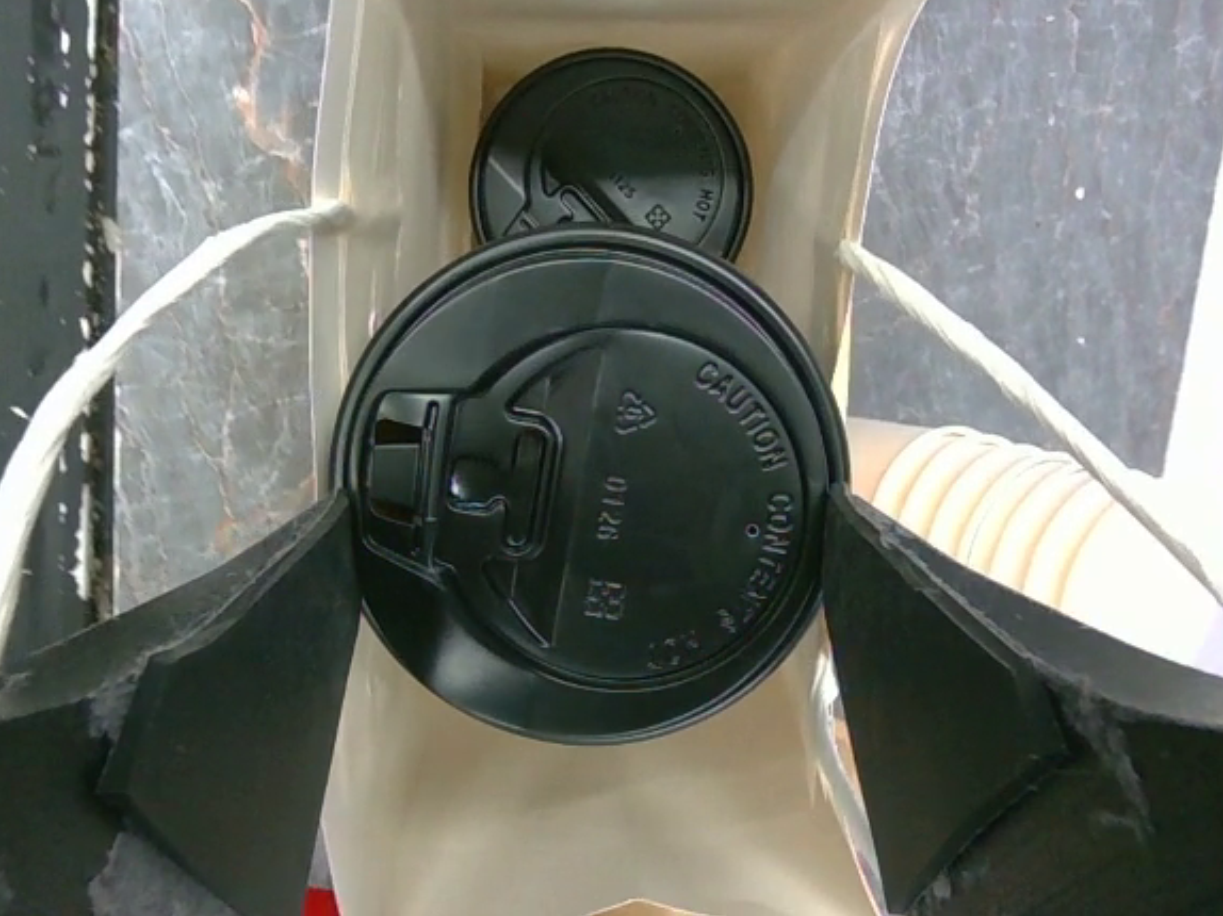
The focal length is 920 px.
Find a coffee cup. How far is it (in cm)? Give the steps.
Position in the image: (589, 471)
Opposite edges: (537, 232), (653, 736)
Size in pixels = sqrt((653 - 537)**2 + (736 - 232)**2) = 517 px
Physical size ~ 8.3 cm
Depth = focal length * physical size / size in pixels = 920 * 8.3 / 517 = 14.8 cm
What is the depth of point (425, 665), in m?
0.147
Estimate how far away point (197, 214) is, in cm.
36.0
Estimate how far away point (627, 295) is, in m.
0.144
